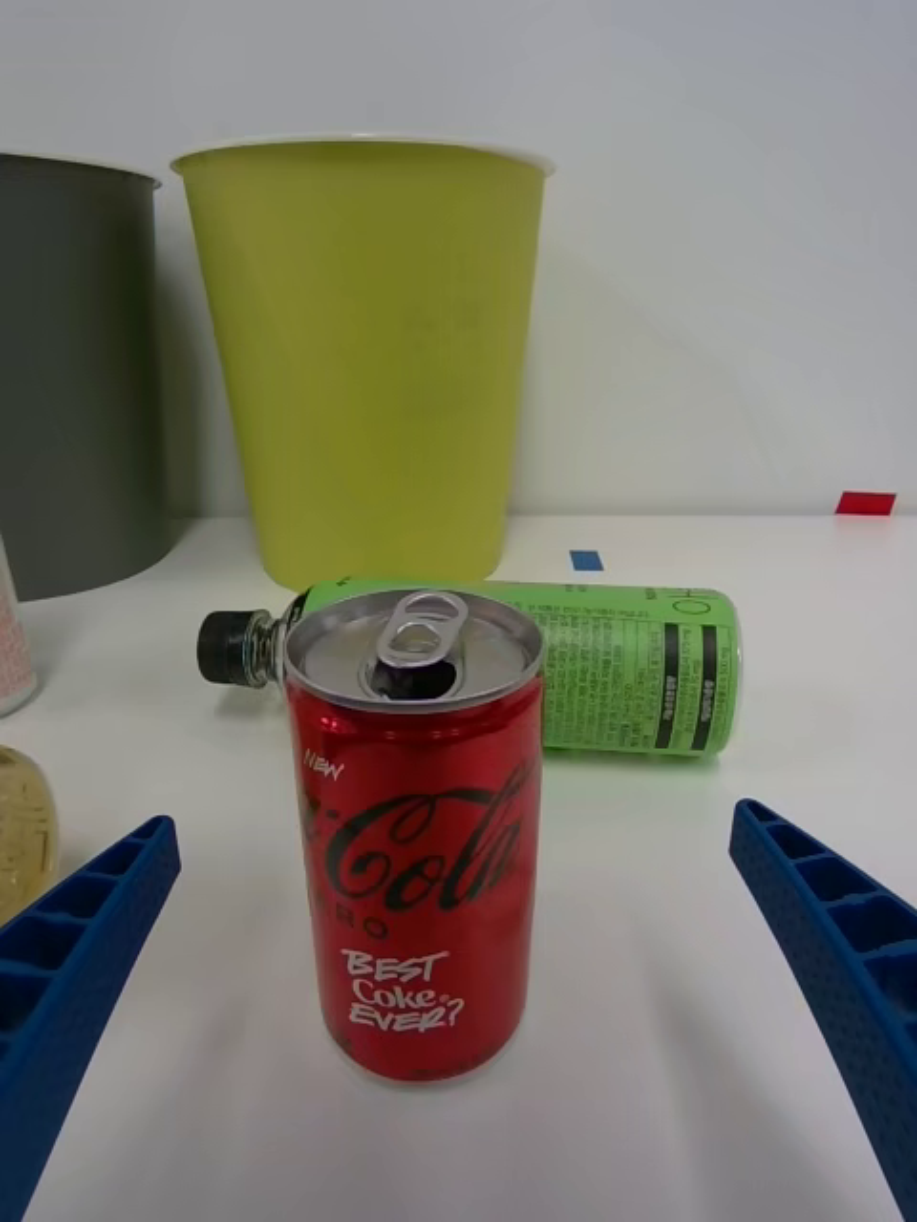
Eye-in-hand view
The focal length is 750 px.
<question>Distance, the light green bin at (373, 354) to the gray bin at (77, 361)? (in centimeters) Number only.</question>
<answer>16.9</answer>
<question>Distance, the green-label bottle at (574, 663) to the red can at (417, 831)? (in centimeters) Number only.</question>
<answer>13.7</answer>
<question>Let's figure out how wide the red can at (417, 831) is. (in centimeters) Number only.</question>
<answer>4.9</answer>
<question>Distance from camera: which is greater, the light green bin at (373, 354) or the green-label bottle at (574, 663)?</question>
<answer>light green bin</answer>
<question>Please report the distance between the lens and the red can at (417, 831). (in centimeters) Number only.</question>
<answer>13.9</answer>
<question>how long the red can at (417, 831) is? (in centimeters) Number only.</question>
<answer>10.9</answer>
